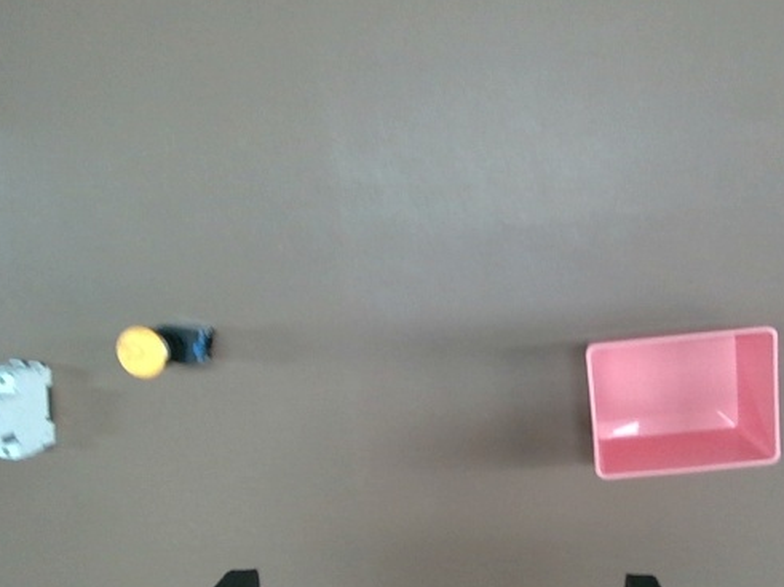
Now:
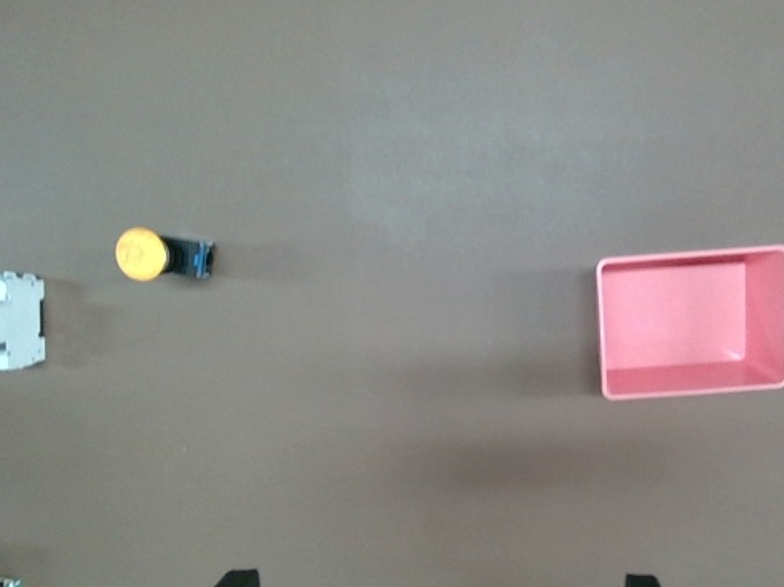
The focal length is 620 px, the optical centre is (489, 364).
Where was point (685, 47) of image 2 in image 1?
[670, 125]
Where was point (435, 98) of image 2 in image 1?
[423, 182]
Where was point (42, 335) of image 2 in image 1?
[50, 419]
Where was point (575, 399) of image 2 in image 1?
[571, 469]
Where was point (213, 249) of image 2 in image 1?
[211, 334]
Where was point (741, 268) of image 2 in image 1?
[732, 342]
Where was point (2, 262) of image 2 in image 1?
[7, 350]
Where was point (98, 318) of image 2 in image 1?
[103, 401]
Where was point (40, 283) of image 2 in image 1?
[47, 370]
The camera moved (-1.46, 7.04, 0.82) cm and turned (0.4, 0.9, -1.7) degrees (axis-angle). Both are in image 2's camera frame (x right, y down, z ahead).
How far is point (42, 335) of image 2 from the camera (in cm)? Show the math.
In image 1: (50, 419)
Lens distortion: small
With the camera's turn undone = (50, 419) rotated by (-0.4, -0.9, 1.7) degrees = (33, 411)
Disparity in y = 411 - 335 = 76 px
Pixels from centre = 411 - 364 = 47 px
Depth = (focal length · move down - pixels from centre · move ahead) / disparity = (620 · 7.04 - 47 · 0.82) / 76 = (4364.8 - 38.54) / 76 = 4326.26 / 76 = 56.9 cm
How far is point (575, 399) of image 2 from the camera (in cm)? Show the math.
In image 1: (571, 469)
Lens distortion: small
With the camera's turn undone = (571, 469) rotated by (-0.4, -0.9, 1.7) degrees = (558, 475)
Disparity in y = 475 - 399 = 76 px
Pixels from centre = 475 - 364 = 111 px
Depth = (focal length · move down - pixels from centre · move ahead) / disparity = (620 · 7.04 - 111 · 0.82) / 76 = (4364.8 - 91.02) / 76 = 4273.78 / 76 = 56.2 cm
